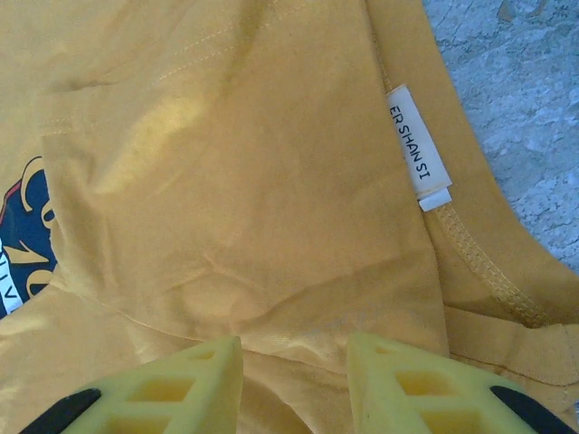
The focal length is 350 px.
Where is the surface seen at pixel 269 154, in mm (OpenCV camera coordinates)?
(-9, -27, 149)

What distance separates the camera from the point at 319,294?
13.7cm

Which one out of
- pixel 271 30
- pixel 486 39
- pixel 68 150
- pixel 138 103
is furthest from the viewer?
pixel 68 150

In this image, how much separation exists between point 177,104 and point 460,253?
139 millimetres

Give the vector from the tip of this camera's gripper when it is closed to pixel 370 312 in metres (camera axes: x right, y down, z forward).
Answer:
(0.027, -0.002, 0.032)

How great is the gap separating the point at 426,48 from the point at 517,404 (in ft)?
0.374

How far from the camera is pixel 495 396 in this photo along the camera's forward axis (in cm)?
6.0

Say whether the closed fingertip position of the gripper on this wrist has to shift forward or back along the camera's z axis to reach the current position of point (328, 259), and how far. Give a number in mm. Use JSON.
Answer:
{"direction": "forward", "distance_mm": 43}

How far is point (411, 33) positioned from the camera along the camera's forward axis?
0.416 ft

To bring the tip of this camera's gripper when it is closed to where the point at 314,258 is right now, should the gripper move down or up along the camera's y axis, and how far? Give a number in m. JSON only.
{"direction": "up", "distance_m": 0.019}

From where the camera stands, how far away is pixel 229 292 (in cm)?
15.4

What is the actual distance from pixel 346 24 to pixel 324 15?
0.011 m

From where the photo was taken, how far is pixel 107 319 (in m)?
0.188

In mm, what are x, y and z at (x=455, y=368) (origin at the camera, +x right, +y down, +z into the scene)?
(33, 30, 70)

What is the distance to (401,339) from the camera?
0.388 ft

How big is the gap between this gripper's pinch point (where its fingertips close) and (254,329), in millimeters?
54

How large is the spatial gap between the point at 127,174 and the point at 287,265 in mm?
96

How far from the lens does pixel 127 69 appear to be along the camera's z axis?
0.181m

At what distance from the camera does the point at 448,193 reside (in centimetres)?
12.5

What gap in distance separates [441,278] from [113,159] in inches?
6.32

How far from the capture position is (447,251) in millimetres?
126

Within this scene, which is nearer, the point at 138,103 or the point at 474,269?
the point at 474,269

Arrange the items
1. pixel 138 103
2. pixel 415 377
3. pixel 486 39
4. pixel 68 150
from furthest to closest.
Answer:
pixel 68 150 > pixel 138 103 > pixel 486 39 > pixel 415 377

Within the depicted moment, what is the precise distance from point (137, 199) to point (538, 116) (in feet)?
0.566

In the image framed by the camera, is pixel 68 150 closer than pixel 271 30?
No

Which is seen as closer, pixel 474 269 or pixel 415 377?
pixel 415 377

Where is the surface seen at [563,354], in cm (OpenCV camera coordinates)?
(8.6, 4.3, 11.1)
